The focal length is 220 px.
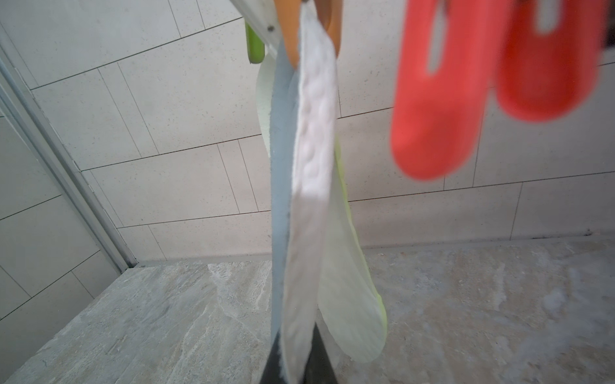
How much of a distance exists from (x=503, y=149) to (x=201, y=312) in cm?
45.6

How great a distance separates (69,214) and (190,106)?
31.7cm

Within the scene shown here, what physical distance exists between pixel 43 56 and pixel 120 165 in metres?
0.176

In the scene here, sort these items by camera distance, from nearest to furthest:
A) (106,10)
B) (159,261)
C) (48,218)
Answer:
(106,10) < (48,218) < (159,261)

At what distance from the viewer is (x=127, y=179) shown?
15.50 inches

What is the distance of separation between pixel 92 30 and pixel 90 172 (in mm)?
228

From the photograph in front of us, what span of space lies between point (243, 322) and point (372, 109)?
30.9 cm

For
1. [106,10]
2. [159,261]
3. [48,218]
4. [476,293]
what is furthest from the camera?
[159,261]

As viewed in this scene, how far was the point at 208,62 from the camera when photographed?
29.9cm

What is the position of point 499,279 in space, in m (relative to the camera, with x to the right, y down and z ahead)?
(0.225, 0.097, 0.262)

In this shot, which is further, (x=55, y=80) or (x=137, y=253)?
(x=137, y=253)

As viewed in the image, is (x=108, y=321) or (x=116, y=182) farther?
(x=116, y=182)

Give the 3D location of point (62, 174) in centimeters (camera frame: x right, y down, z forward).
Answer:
(-43.8, -3.0, 37.3)

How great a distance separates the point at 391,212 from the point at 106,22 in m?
0.479

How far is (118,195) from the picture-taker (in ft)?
1.348

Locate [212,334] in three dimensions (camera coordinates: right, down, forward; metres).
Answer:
(-0.121, 0.170, 0.266)

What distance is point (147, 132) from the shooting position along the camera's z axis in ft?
1.156

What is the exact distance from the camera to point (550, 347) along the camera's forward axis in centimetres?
19.6

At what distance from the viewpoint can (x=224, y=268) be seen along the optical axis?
372 millimetres

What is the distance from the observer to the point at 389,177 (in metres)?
0.328

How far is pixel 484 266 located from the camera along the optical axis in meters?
0.282

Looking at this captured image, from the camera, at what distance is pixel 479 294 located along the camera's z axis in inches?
9.84
